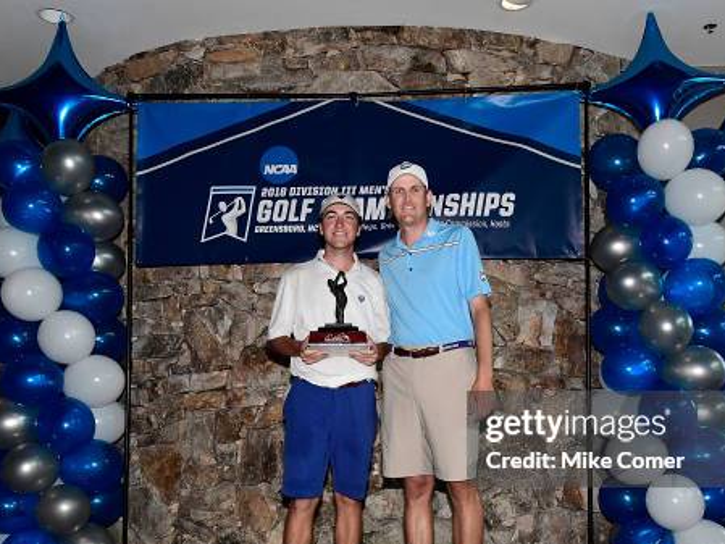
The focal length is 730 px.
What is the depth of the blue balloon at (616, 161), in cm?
386.9
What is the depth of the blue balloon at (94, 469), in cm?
356.2
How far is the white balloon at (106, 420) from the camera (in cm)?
376.6
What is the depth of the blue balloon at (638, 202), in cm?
369.1
